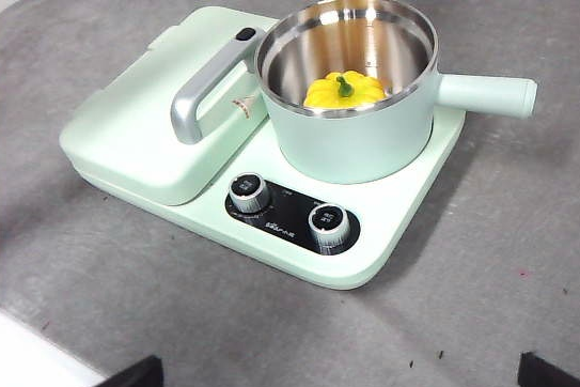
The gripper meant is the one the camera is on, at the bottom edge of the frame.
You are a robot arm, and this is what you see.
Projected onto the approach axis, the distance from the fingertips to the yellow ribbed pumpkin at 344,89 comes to 35.4 cm.
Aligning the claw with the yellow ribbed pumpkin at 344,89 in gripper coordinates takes 0.4 cm to the right and 5.4 cm up.
